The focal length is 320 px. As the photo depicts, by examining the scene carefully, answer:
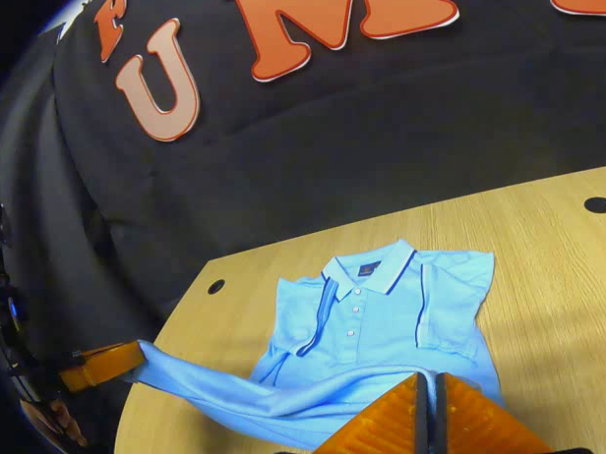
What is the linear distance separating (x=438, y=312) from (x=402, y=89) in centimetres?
38.4

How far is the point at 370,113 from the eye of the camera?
49.1 centimetres

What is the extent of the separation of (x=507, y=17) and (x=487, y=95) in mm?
161

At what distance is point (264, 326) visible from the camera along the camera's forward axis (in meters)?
0.52

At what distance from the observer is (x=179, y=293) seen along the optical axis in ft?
2.81

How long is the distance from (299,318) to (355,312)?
0.09 metres

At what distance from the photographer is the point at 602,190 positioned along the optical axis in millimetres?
362

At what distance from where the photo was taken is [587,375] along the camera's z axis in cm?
17.3

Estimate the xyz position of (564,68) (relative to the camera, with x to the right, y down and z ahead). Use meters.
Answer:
(0.372, -0.308, 0.311)

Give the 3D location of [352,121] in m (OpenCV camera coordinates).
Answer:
(0.073, -0.205, 0.512)

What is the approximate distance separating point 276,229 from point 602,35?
79.6 cm

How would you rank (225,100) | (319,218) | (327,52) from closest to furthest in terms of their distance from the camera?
(327,52), (225,100), (319,218)

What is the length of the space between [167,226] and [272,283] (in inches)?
16.22

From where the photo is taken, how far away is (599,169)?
16.04 inches

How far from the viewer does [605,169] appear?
1.302 ft

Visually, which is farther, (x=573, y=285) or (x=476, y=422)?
(x=573, y=285)

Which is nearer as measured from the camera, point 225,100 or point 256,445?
point 256,445

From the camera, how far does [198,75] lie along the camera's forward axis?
20.72 inches

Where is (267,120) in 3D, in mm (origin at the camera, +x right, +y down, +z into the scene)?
(-79, -217, 554)

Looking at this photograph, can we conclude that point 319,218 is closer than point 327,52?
No

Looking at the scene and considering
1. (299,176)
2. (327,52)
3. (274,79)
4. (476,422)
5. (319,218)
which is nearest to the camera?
(476,422)

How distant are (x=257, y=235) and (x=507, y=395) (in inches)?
26.00

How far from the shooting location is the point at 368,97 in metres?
0.47
